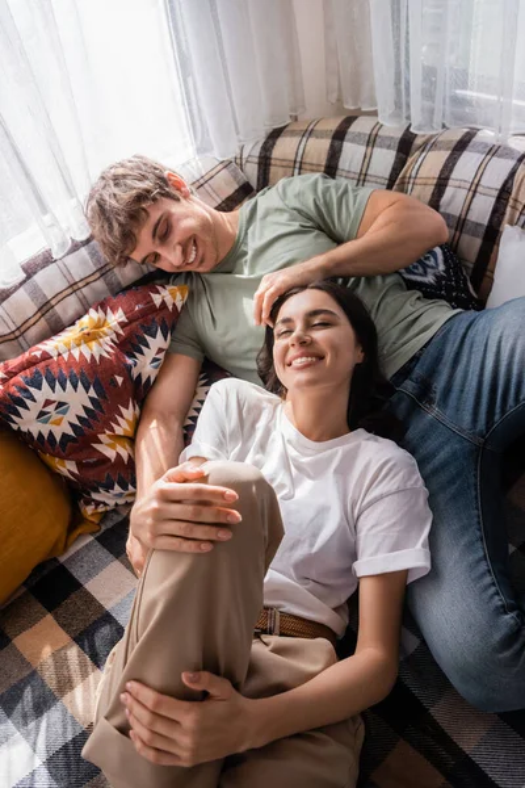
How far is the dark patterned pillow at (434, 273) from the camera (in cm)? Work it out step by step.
Edges: (438, 245), (474, 310)
Actual span ≈ 18.8 cm
Span in the image = √((474 − 438)² + (310 − 245)²) = 74 px
Focal length ≈ 650 px
Distance = focal length × actual span / span in the image = 650 × 18.8 / 74 = 165.1 cm
